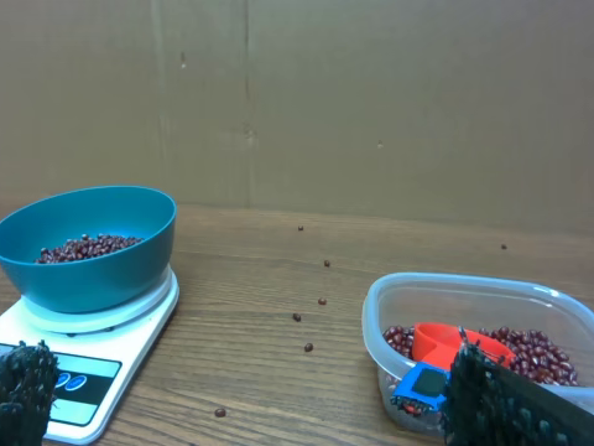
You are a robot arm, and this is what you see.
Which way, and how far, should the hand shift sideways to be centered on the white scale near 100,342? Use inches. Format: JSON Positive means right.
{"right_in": -5.2}
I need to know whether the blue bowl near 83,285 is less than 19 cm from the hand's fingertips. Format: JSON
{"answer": false}
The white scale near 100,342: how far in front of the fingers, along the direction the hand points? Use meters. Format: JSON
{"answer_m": 0.193}
